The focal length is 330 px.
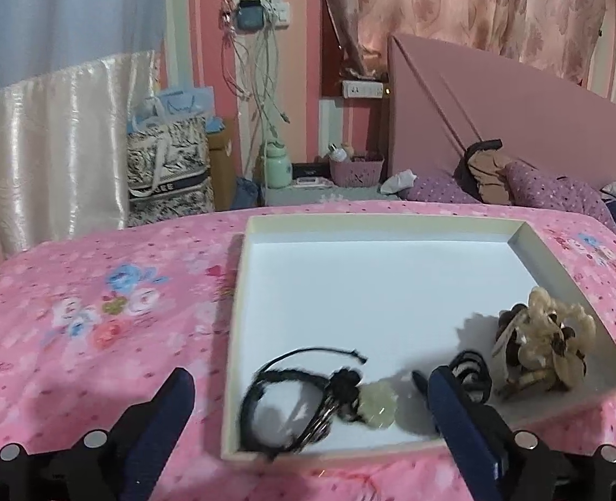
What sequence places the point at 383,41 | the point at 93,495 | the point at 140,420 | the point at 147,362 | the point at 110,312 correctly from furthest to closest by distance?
1. the point at 383,41
2. the point at 110,312
3. the point at 147,362
4. the point at 140,420
5. the point at 93,495

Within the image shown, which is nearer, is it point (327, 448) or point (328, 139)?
point (327, 448)

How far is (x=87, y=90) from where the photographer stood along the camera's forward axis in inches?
18.43

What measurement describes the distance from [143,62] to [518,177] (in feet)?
4.250

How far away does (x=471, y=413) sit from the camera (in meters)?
0.077

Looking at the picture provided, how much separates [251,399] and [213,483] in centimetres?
6.3

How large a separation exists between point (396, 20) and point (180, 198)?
3.071 ft

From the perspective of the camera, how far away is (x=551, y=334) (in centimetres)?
18.4

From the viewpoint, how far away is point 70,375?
0.199 metres

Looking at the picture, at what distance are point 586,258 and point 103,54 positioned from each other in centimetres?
84.3

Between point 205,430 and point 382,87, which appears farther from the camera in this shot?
point 382,87

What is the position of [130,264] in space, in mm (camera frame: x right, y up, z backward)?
(-182, -11, -310)

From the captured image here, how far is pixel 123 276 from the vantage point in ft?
0.970

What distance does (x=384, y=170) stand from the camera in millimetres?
1190

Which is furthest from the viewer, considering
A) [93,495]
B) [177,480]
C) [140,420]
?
[177,480]

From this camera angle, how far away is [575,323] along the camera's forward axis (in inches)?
7.80

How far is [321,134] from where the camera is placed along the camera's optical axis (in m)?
1.187

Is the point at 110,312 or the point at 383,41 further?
the point at 383,41

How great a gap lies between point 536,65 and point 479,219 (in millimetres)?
1371

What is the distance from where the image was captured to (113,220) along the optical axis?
0.588 metres

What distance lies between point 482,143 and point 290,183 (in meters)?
0.744

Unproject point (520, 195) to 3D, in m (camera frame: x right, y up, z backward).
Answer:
(0.682, 0.194, -0.921)

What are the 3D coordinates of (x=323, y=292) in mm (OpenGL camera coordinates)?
(14, -36, -293)
